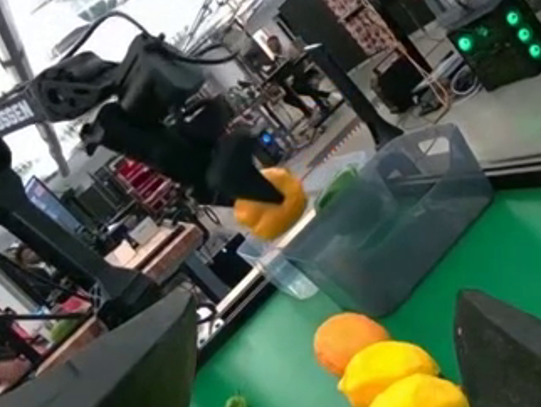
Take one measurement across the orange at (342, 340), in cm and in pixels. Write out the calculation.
True size ~ 5.5 cm
Opposite edges: (318, 359), (370, 319)
Apparent size = sqrt((370 - 318)**2 + (359 - 319)**2) = 66 px
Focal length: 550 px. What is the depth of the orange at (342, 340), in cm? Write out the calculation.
Distance = focal length * true size / apparent size = 550 * 5.5 / 66 = 45.8 cm
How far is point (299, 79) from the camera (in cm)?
490.8
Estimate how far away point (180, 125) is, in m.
0.602
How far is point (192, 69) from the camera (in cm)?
55.7
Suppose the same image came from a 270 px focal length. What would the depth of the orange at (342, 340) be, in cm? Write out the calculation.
Distance = focal length * true size / apparent size = 270 * 5.5 / 66 = 22.5 cm
